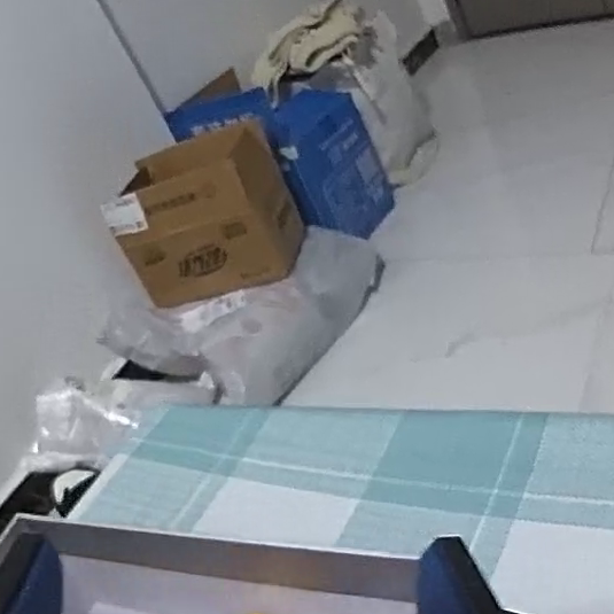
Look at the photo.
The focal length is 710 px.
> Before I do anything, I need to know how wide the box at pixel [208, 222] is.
~28.8 centimeters
